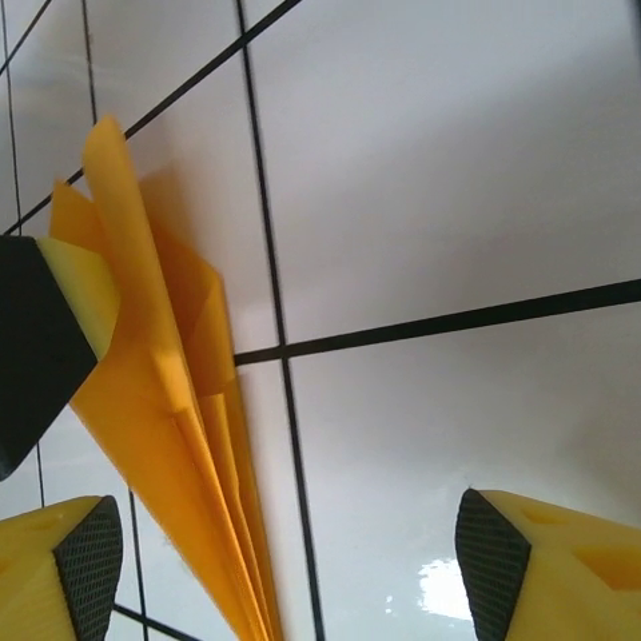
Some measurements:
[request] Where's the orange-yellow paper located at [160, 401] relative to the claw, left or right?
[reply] Left.
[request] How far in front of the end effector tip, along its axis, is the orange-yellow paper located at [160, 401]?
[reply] About 8.3 cm.
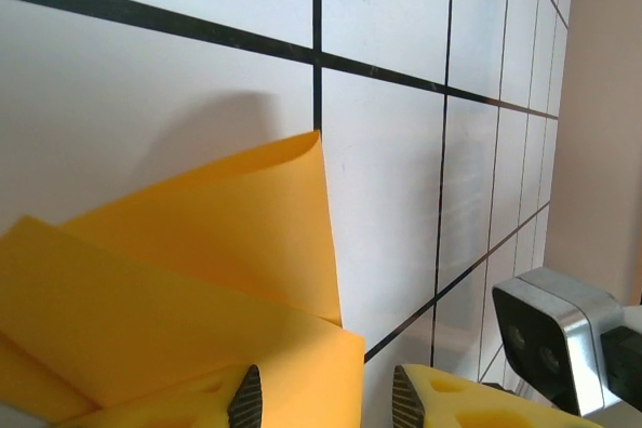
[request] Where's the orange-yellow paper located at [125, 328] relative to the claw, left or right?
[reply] Left.
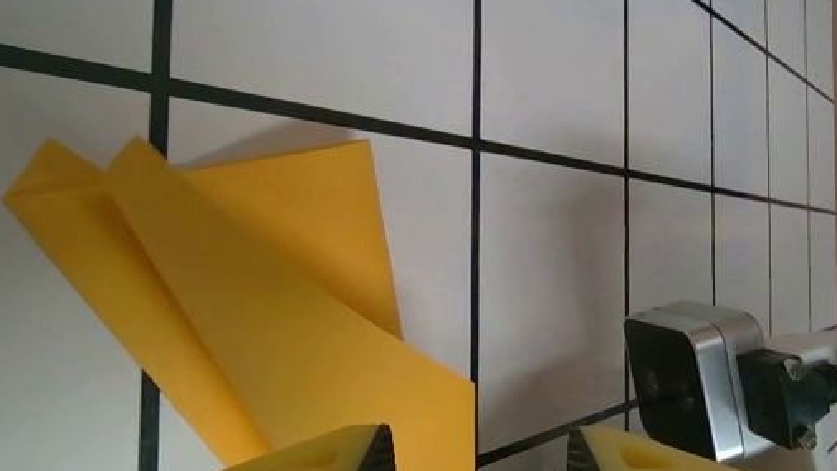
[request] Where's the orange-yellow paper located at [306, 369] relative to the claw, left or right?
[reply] Left.
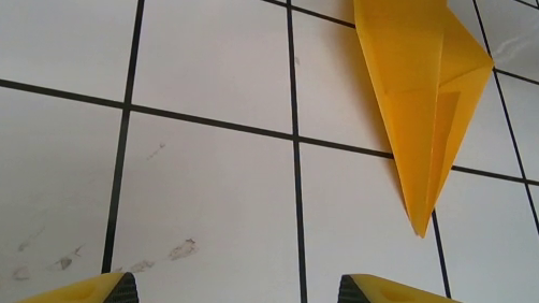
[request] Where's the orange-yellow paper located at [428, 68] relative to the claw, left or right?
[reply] Right.
